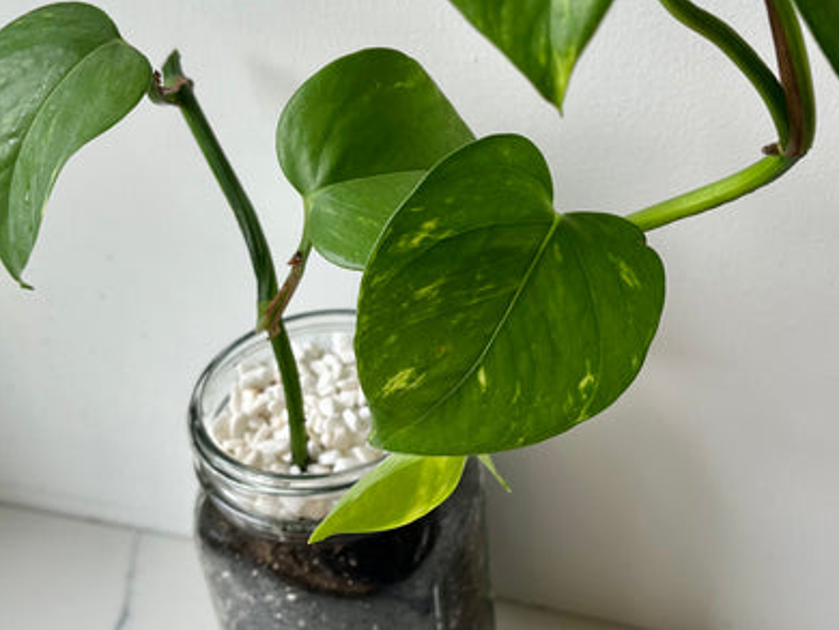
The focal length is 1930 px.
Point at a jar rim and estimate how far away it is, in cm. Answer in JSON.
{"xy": [239, 467], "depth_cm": 54.0}
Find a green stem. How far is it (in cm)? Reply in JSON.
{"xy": [252, 237], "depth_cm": 50.8}
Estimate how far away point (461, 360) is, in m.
0.422
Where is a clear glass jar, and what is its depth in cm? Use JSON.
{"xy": [345, 605], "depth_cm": 55.7}
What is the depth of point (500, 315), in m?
0.424
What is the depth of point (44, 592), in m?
0.702
